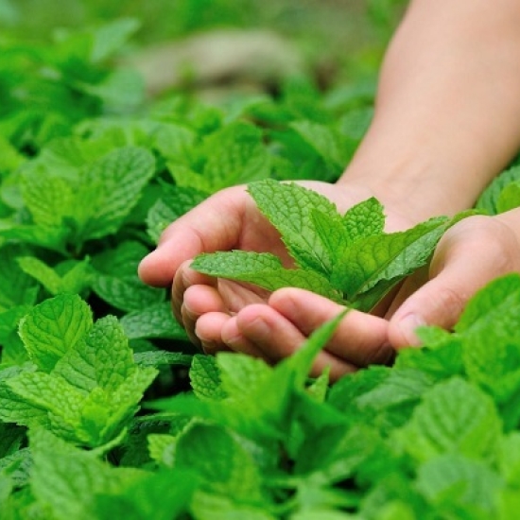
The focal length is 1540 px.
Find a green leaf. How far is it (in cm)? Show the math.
Location: (260, 271)
Edges: (196, 258), (332, 288)
Apparent size = √((332 - 196)² + (288 - 258)²) = 139 px
Physical size ≈ 6.4 cm
Distance = focal length × physical size / apparent size = 1540 × 6.4 / 139 = 70.9 cm
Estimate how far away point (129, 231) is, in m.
0.894
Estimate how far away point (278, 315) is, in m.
0.655
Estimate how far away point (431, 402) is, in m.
0.577
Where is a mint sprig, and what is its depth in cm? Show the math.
Location: (329, 248)
Edges: (199, 255), (433, 250)
Apparent size = √((433 - 199)² + (255 - 250)²) = 234 px
Physical size ≈ 10.9 cm
Distance = focal length × physical size / apparent size = 1540 × 10.9 / 234 = 71.7 cm
